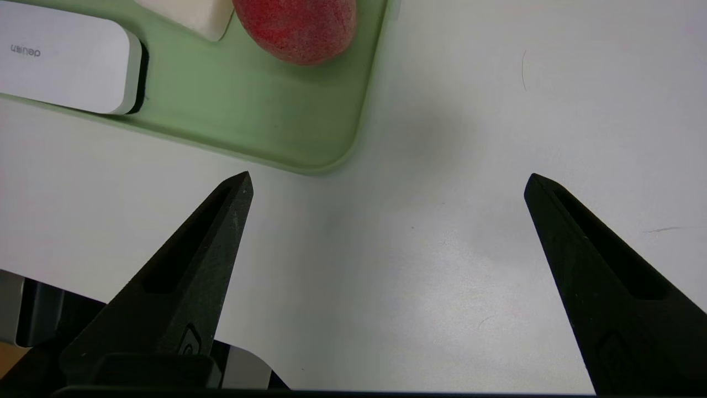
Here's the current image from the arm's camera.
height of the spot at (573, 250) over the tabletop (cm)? 14.6 centimeters
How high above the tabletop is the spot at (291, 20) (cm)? 6.3 centimeters
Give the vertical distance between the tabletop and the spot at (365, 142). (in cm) 0.0 centimeters
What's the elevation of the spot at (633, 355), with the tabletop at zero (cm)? 16.8 centimeters
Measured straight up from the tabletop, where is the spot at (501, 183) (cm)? 0.0 centimeters
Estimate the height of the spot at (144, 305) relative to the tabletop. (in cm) 18.1 centimeters
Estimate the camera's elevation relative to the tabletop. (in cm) 24.1 centimeters
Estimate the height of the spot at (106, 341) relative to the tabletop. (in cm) 18.9 centimeters
